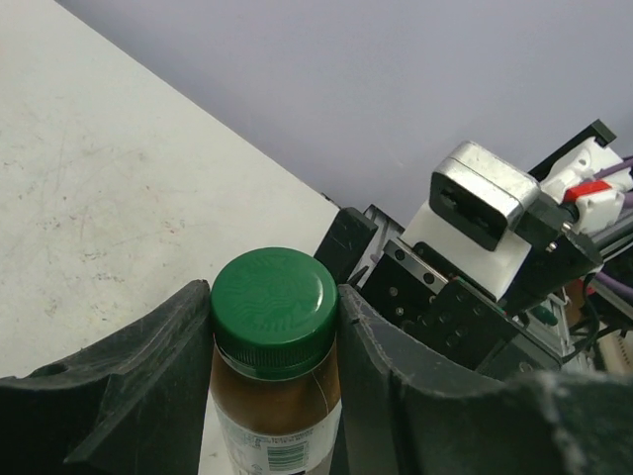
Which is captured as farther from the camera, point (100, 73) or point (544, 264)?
point (100, 73)

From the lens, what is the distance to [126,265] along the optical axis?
479 mm

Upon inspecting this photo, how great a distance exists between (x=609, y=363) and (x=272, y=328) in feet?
9.20

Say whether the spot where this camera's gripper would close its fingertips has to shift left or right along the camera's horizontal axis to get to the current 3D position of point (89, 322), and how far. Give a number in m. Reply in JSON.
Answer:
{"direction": "left", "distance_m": 0.217}

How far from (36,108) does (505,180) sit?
0.58 meters

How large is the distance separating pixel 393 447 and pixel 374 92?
0.69 metres

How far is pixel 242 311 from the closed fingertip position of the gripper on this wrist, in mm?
25

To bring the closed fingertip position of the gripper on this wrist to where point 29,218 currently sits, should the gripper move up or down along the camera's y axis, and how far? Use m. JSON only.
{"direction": "up", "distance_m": 0.040}

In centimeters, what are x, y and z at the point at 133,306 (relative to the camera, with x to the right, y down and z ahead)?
(-20.2, 7.6, 45.7)

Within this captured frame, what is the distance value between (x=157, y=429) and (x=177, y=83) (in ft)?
2.58

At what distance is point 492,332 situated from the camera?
0.21m

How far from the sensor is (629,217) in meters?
0.66

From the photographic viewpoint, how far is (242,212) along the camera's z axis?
632 mm

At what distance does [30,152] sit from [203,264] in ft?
0.82

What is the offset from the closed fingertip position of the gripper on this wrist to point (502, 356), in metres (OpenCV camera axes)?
(0.103, 0.037, 0.057)

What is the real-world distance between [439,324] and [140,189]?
1.497 feet

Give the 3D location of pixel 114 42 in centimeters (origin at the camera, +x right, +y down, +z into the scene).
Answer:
(-36.5, -35.2, 74.6)

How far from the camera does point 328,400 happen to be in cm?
14.3

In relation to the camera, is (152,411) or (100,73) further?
(100,73)

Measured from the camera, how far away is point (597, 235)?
27.39 inches

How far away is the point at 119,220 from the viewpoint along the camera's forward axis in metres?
0.51

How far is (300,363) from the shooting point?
0.12m

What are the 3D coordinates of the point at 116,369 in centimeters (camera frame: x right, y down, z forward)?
(-3.5, 2.3, 7.1)

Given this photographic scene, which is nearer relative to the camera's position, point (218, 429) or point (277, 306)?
point (277, 306)

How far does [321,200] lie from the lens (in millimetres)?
755

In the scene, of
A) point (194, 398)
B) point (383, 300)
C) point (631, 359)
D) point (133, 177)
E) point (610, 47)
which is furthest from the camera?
point (631, 359)

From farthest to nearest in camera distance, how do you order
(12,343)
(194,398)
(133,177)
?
(133,177)
(12,343)
(194,398)
